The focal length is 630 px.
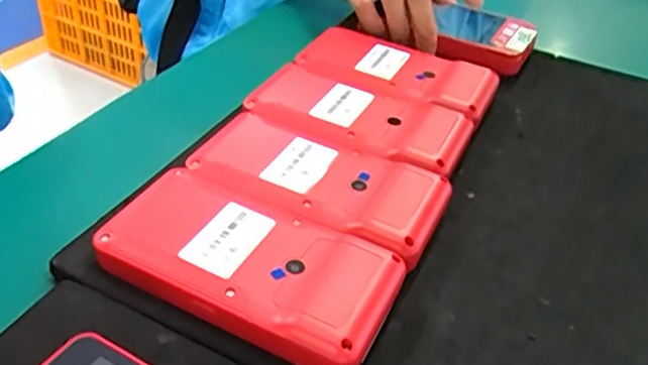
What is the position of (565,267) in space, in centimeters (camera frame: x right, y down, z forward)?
(11.5, 4.1, 30.2)

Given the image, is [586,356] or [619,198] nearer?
[586,356]

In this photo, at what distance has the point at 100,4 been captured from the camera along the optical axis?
1.693 metres

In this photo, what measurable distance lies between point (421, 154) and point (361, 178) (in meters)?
0.037

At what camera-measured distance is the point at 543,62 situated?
18.13 inches

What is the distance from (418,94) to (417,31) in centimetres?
7.8

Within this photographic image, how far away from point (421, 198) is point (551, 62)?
223mm

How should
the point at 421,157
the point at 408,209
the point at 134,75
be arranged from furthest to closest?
the point at 134,75
the point at 421,157
the point at 408,209

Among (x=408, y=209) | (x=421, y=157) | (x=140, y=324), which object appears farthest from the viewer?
(x=421, y=157)

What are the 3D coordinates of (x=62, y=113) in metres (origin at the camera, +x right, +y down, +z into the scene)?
(-0.773, -0.204, 1.873)

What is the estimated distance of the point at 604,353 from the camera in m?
0.261

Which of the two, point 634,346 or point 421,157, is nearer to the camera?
point 634,346

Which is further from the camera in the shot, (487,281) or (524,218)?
(524,218)

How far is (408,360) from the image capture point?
247 millimetres

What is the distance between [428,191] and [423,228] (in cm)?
2.6

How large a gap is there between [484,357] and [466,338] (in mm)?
10

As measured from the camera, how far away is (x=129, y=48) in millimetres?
1691

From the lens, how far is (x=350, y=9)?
45.4cm

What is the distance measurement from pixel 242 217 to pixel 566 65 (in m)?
0.284

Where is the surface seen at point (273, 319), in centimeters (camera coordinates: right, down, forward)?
(-1.9, 5.1, 23.8)

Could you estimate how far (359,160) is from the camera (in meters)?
0.320

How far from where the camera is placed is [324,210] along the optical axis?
0.951 ft

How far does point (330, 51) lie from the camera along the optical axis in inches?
15.90
